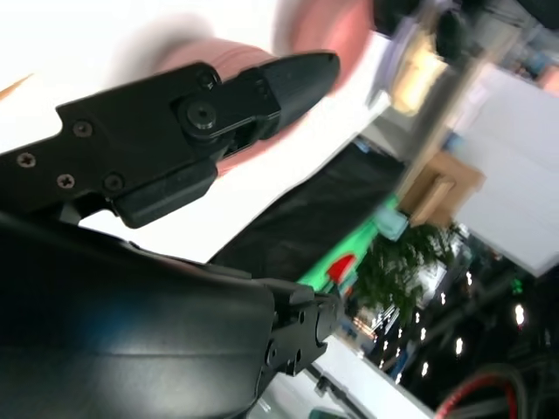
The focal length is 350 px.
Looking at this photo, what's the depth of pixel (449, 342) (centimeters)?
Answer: 460.7
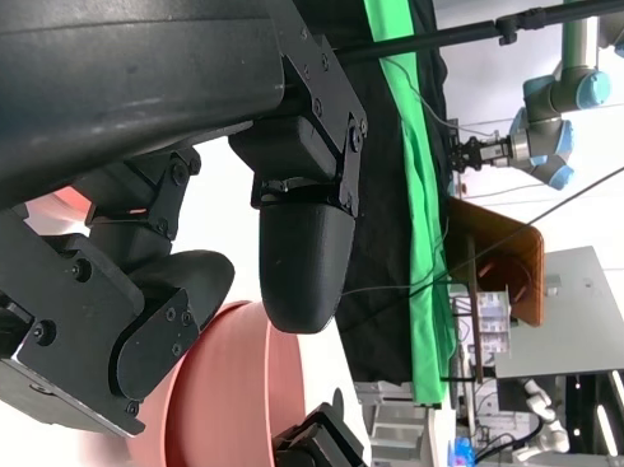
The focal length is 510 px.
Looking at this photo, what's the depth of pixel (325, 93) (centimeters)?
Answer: 13.0
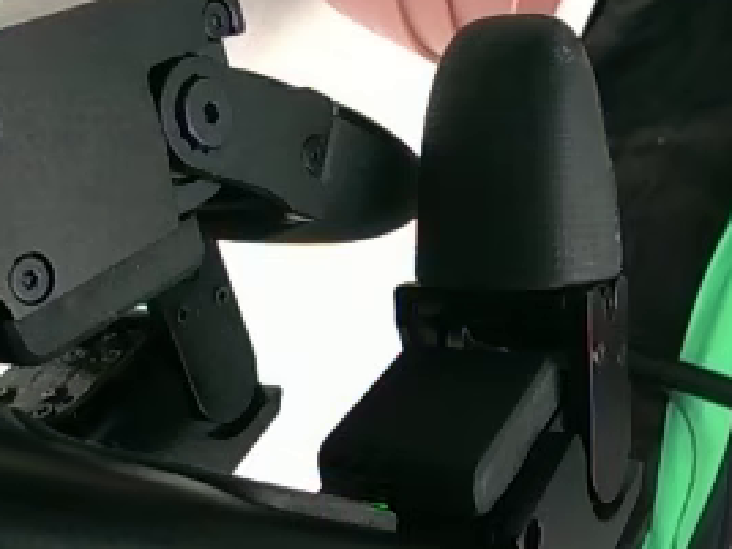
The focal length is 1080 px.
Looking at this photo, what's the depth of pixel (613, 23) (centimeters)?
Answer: 96.8
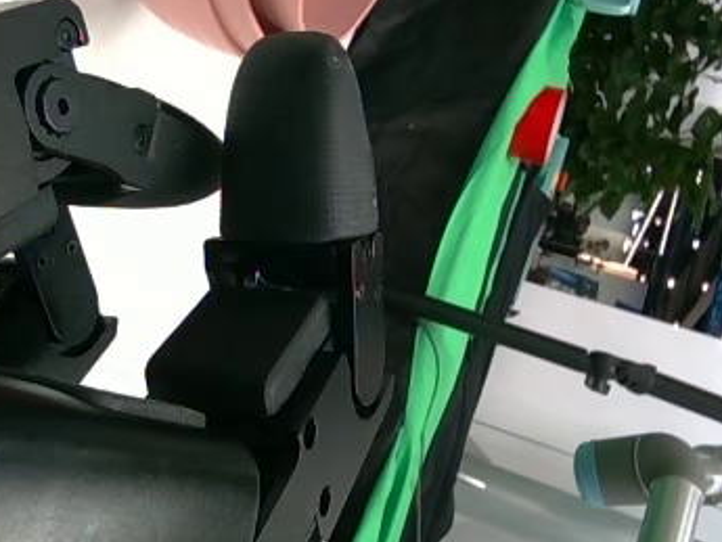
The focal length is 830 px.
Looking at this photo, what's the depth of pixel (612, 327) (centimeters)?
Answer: 178.1
